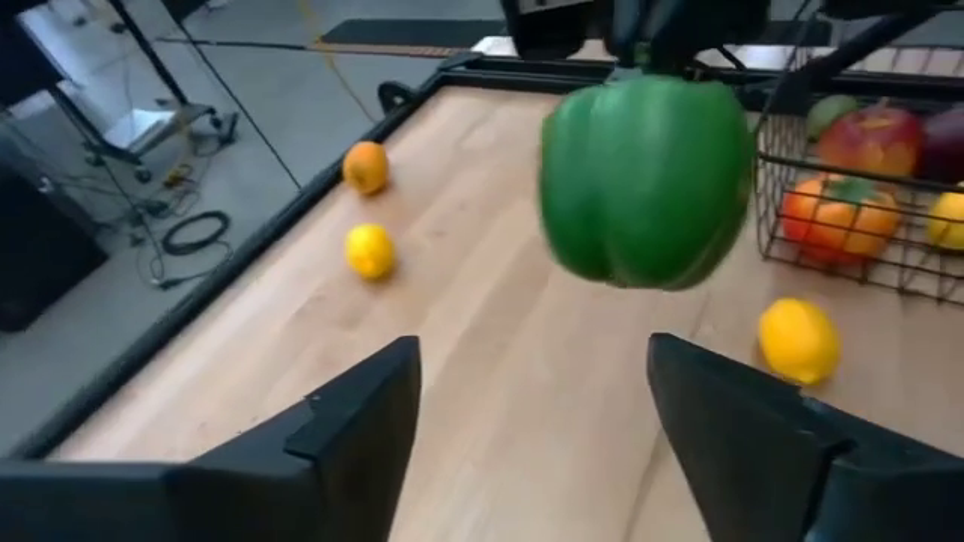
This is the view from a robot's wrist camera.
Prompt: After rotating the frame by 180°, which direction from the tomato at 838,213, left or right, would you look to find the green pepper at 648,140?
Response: right

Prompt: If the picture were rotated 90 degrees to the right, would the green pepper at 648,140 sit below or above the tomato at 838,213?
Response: above

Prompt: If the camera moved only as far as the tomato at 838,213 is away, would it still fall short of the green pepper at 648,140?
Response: no

